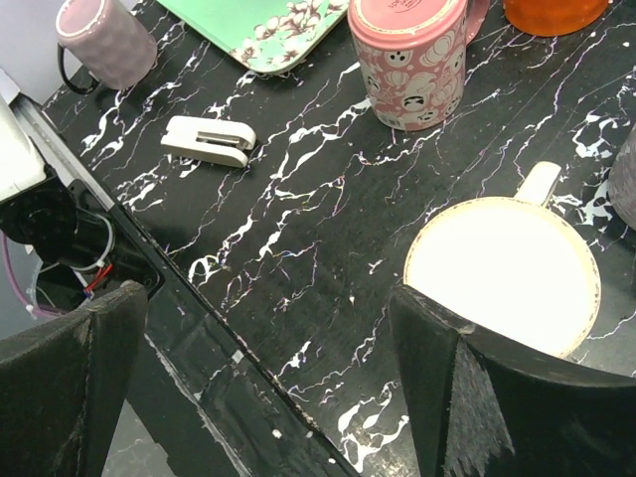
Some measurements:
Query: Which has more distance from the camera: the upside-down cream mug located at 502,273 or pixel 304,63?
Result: pixel 304,63
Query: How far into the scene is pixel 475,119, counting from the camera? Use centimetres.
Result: 39.7 centimetres
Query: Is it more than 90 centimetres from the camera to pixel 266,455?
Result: no
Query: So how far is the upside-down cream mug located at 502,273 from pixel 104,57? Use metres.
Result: 0.491 metres
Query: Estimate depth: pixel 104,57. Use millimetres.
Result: 492 millimetres
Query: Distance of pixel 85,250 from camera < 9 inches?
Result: no
